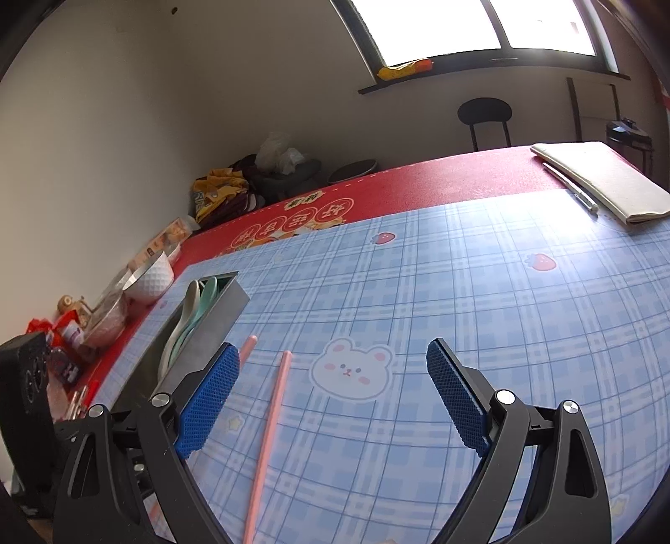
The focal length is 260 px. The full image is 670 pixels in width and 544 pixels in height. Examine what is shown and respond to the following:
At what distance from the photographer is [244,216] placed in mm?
673

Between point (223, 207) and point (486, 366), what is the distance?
37.59 inches

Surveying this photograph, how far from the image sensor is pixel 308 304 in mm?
266

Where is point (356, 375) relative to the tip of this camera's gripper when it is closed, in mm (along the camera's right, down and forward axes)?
(18, 35, 49)

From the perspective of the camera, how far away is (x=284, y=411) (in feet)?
0.581

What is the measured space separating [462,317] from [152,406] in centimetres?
19.4

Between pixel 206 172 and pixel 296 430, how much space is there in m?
1.288

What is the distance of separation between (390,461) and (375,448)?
13mm

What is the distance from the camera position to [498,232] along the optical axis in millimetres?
223

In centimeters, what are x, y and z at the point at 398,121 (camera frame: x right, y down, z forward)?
(30.7, -70.5, 98.6)

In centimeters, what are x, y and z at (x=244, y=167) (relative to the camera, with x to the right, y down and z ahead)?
(-40.2, -51.7, 108.4)

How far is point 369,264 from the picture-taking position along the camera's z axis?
27.5 centimetres

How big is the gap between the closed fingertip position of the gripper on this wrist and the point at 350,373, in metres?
0.065

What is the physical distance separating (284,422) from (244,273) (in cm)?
27.0

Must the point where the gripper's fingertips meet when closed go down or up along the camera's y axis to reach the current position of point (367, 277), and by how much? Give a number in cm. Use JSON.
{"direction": "up", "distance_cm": 3.7}

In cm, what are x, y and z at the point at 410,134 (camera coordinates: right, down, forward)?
(36.2, -65.5, 100.7)

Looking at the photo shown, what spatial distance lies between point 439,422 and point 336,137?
4.109 feet

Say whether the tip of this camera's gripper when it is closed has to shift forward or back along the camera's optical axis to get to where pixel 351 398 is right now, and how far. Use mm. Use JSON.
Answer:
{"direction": "forward", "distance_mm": 36}

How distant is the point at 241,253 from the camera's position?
1.537 ft

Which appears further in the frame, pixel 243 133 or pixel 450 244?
pixel 243 133

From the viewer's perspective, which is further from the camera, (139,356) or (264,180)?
(264,180)

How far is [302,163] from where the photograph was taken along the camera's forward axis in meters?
1.091

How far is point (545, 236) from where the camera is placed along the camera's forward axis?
7.34 inches

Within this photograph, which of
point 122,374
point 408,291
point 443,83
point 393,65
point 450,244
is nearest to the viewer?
point 408,291

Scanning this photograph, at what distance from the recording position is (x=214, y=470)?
149mm

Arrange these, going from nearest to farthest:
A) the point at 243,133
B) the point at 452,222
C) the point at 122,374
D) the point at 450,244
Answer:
the point at 450,244
the point at 452,222
the point at 122,374
the point at 243,133

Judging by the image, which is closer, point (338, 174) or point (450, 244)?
point (450, 244)
